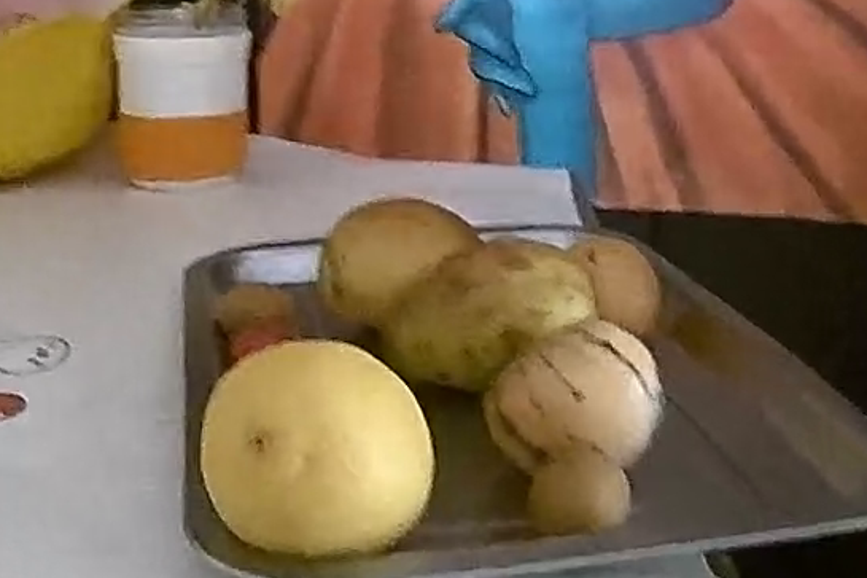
### Toward which side of the frame must the orange-and-white cup be moved to get to the larger tan fruit at pixel [312, 441]? Say left or right.
right

### If the larger tan fruit at pixel [312, 441] stays put, does the orange-and-white cup need a nudge closer to the camera or farther from the camera to meet it?
closer

### To put the metal tray at pixel [764, 457] where the orange-and-white cup is, should it go right or left in the photo?
left

### If the gripper picked up the orange-and-white cup, would it bring it closer to the camera or farther from the camera to place it at the metal tray at pixel [764, 457]?
closer

### If the larger tan fruit at pixel [312, 441] were slid to the orange-and-white cup, which way would it move in the image, down or up?
up

### Does the larger tan fruit at pixel [312, 441] measure under 9.5 centimeters across? Answer yes or no.
yes

### With the metal tray at pixel [764, 457] as the reference, is the orange-and-white cup down or up on screen?
up

